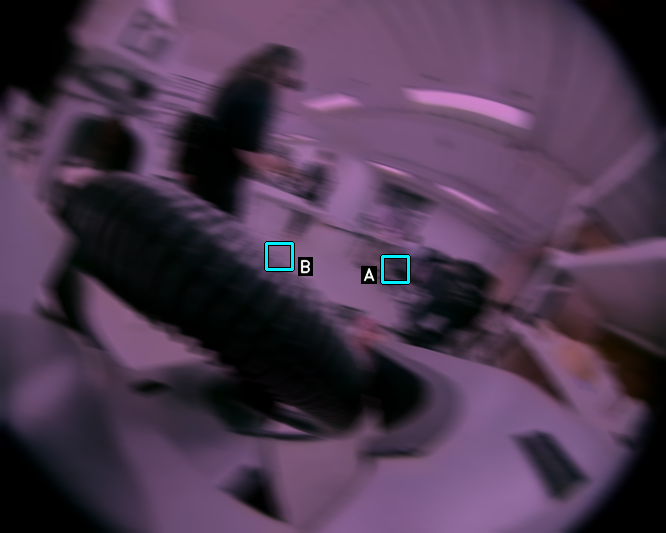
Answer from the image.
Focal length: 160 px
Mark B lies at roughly 2.1 metres from the camera.
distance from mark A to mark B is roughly 2.1 metres
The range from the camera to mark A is 2.8 metres.
